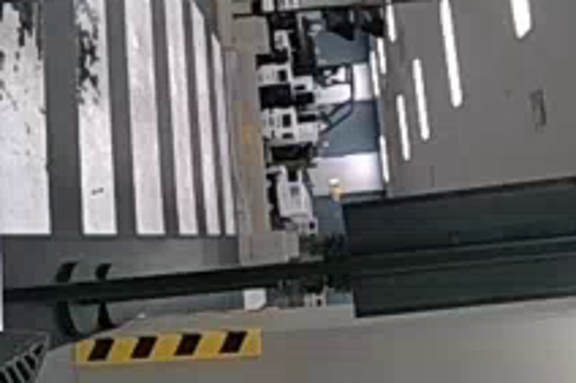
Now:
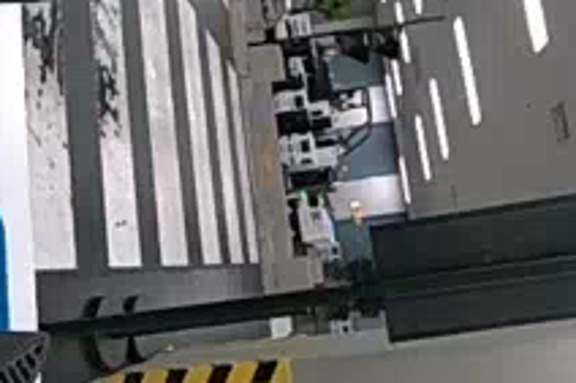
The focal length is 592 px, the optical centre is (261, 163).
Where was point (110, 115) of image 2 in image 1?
[89, 82]
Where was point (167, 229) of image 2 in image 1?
[144, 199]
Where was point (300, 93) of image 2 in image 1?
[284, 67]
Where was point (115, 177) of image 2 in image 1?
[93, 145]
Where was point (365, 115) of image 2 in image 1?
[348, 92]
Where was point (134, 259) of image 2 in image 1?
[109, 227]
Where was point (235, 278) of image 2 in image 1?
[210, 249]
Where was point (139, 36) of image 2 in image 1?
[122, 3]
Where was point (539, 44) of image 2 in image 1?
[522, 31]
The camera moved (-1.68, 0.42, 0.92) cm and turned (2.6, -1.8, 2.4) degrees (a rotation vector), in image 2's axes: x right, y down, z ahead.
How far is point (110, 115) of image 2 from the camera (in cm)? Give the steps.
In image 1: (89, 82)
Lens distortion: small
With the camera's turn undone = (89, 82) rotated by (-2.6, 1.8, -2.4) degrees = (107, 117)
Parallax in x = 107 - 110 = -3 px, too small to triangulate
Estimated depth ~ 297.8 cm
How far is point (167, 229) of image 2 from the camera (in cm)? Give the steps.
In image 1: (144, 199)
Lens distortion: small
With the camera's turn undone = (144, 199) rotated by (-2.6, 1.8, -2.4) degrees = (165, 230)
Parallax in x = 165 - 167 = -2 px, too small to triangulate
Estimated depth ~ 361.0 cm
